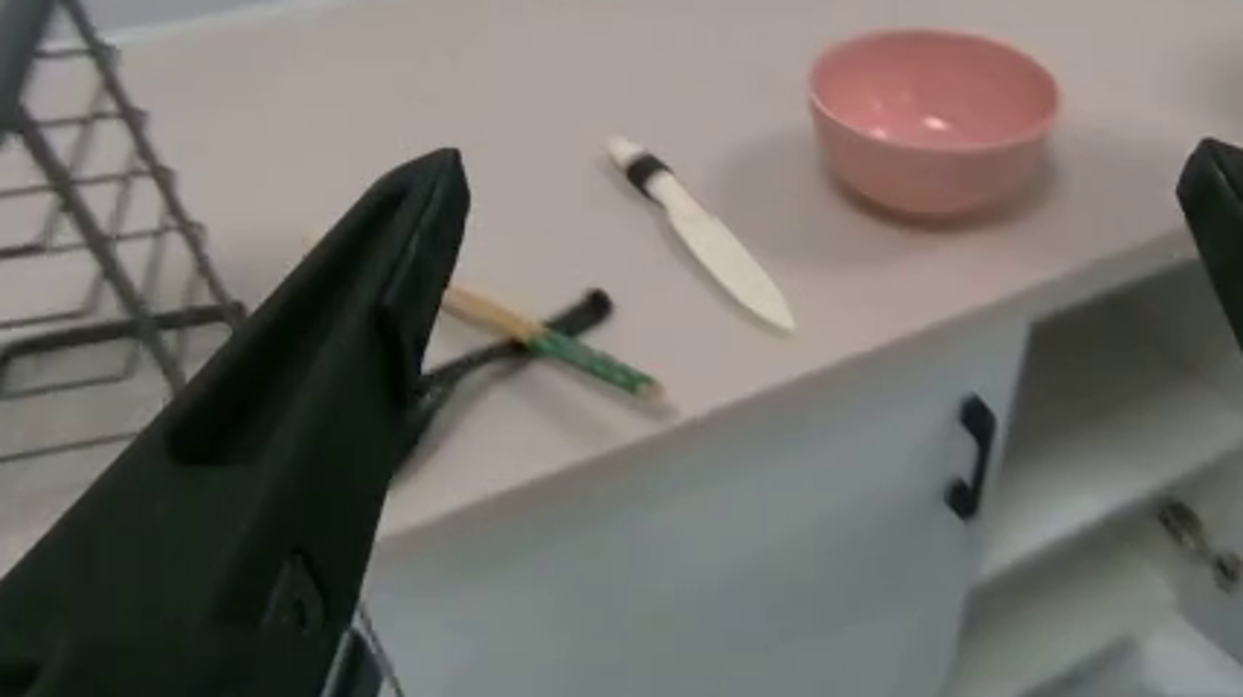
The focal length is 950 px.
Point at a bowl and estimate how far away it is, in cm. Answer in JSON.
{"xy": [930, 117], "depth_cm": 62.5}
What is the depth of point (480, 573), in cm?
44.7
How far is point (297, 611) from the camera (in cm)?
8.1
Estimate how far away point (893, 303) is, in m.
0.511
